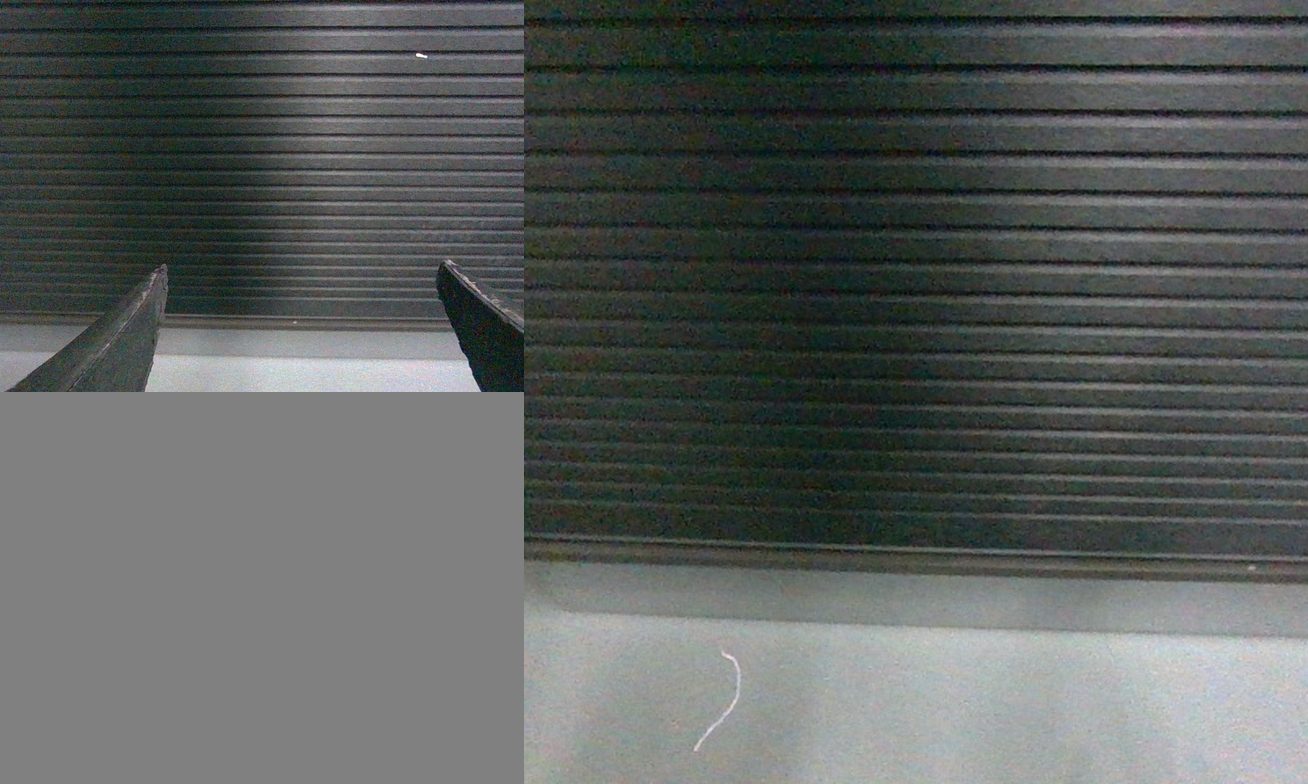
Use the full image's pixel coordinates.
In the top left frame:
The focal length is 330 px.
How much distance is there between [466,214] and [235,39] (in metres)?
0.367

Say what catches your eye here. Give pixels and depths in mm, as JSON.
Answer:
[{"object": "checkout panel", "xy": [262, 156], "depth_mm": 399}]

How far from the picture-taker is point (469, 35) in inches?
13.08

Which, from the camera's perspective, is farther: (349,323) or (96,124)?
(349,323)

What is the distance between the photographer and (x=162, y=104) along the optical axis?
36.8 cm

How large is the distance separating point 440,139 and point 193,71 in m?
0.292

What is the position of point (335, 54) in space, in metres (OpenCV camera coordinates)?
(0.069, -0.155, 0.340)

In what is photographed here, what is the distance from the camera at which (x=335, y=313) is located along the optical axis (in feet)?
1.679

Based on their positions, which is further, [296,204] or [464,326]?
[296,204]

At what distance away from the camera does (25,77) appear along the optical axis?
0.361 m

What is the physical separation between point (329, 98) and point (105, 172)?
0.286 metres

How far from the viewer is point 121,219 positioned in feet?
1.468

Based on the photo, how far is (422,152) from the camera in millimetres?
394

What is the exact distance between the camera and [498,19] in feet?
1.072

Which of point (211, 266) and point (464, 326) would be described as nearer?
point (464, 326)

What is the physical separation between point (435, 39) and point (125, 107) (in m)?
0.340

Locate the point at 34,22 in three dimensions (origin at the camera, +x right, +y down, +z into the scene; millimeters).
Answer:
(-241, -186, 337)

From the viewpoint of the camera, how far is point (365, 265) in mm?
481
